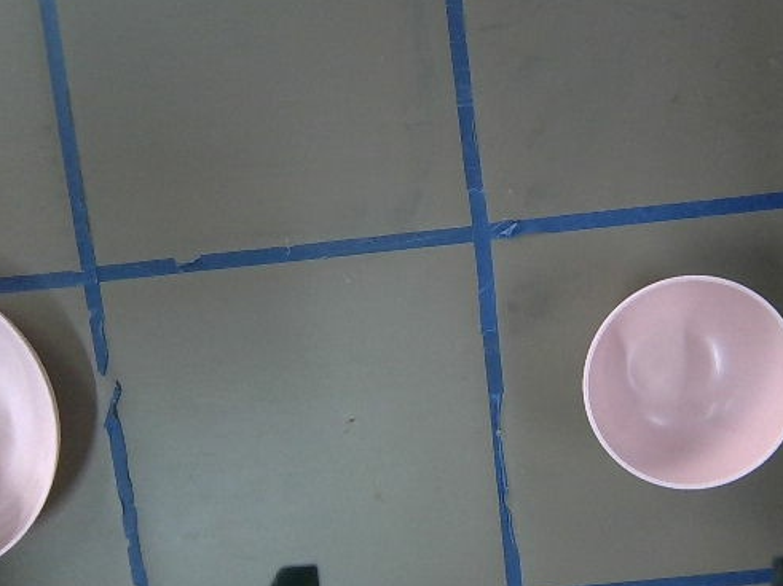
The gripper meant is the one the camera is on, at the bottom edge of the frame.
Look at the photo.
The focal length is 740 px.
Input: Should the TCP slide left or right to align with the bowl at pixel x=694, y=365?
Output: right
Input: Tell me how far into the scene the bowl at pixel x=694, y=365 sits, measured from the camera. Measure in cm. Leave out the unit.
Output: 44.8
